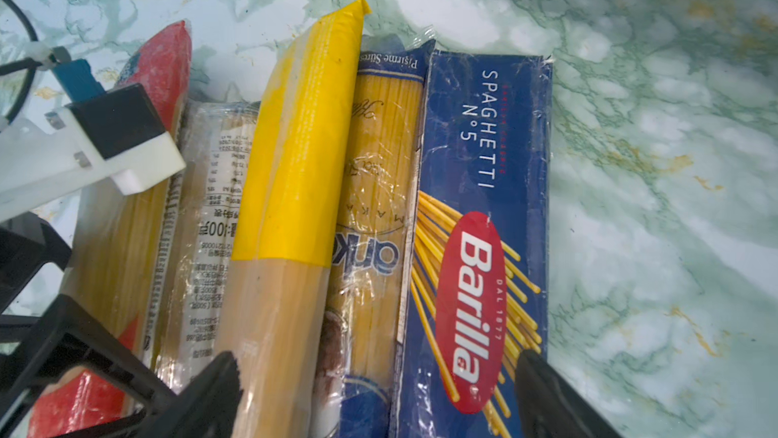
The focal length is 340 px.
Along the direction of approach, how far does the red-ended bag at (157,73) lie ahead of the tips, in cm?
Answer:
It's 16.5 centimeters.
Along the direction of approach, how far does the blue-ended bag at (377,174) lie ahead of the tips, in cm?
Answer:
It's 10.8 centimeters.
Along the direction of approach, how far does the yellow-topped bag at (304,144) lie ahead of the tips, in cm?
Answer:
It's 10.3 centimeters.
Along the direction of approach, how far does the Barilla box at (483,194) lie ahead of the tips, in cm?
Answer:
It's 9.1 centimeters.
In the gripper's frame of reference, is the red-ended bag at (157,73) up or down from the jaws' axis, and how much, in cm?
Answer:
For the arm to point straight at the red-ended bag at (157,73), its up/down shift in the gripper frame is 4.3 centimeters up.
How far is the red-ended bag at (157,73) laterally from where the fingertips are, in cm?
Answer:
Roughly 14.0 centimeters to the left for the red-ended bag at (157,73).
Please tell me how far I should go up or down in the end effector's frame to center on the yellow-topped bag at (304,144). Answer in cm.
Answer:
The up/down offset of the yellow-topped bag at (304,144) from the tool axis, in the gripper's own frame, is 2.1 centimeters up.
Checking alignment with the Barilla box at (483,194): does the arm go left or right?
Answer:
Right, I think.
